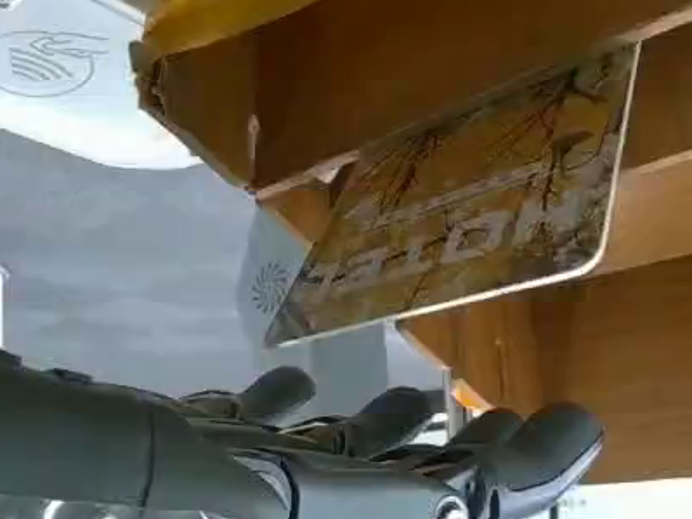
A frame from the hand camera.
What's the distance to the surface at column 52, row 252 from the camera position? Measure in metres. 2.764 metres from the camera.
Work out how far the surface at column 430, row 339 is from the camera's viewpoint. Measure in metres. It's roughly 0.194 metres from the lens.
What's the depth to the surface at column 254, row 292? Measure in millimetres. About 1405 millimetres from the camera.
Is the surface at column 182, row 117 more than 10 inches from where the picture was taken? No
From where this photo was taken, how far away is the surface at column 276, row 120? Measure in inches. Depth: 6.3 inches.
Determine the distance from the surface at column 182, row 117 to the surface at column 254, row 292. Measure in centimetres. They're about 126.7 centimetres apart.
